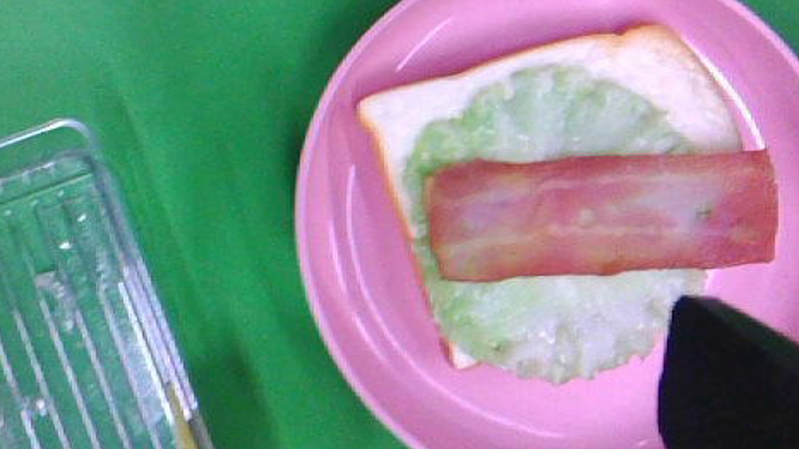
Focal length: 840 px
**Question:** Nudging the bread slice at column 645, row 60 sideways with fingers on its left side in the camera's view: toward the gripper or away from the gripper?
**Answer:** away from the gripper

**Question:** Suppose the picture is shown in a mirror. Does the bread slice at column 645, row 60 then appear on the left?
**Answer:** yes

